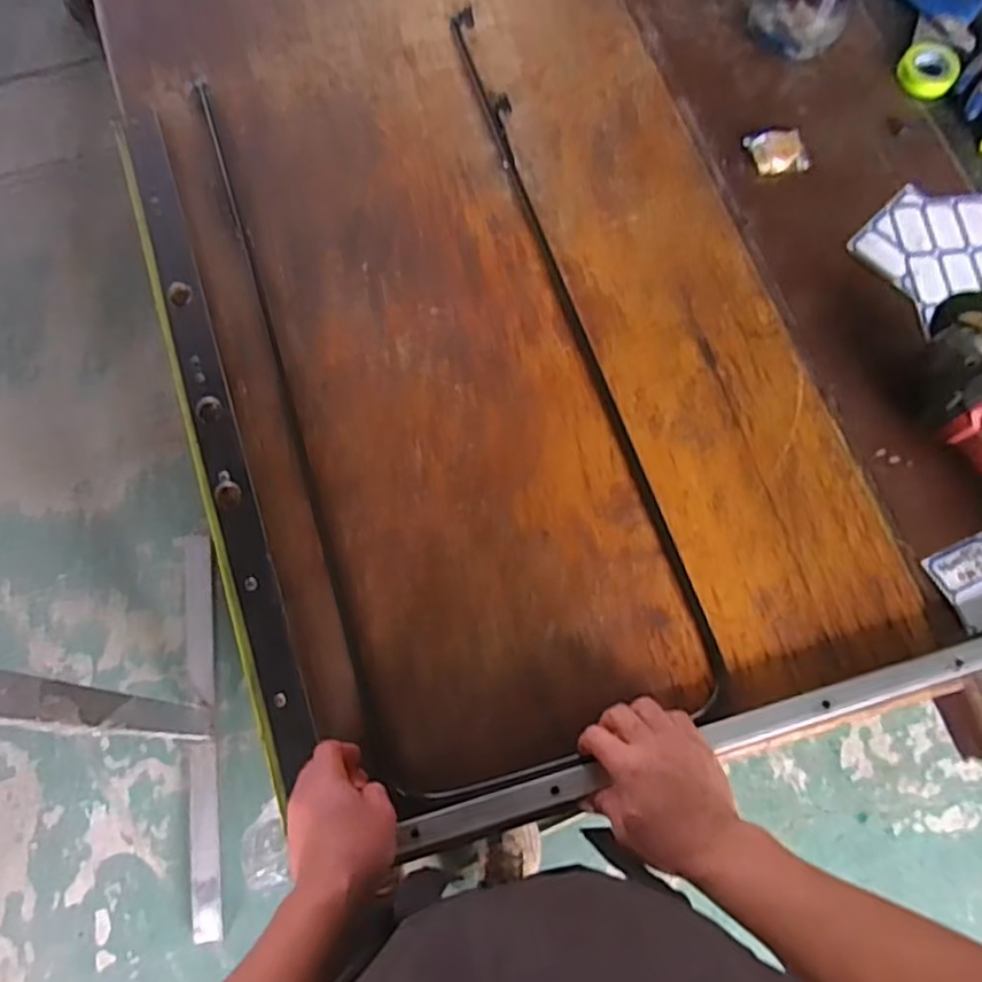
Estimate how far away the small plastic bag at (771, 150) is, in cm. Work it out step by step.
Endpoints: (744, 152), (807, 153)
Physical span ≈ 7.3 cm
Span in the image = √((807 - 744)² + (153 - 152)²) = 63 px
Focal length ≈ 720 px
Distance from the camera = focal length · physical span / span in the image = 720 · 7.3 / 63 = 83.4 cm
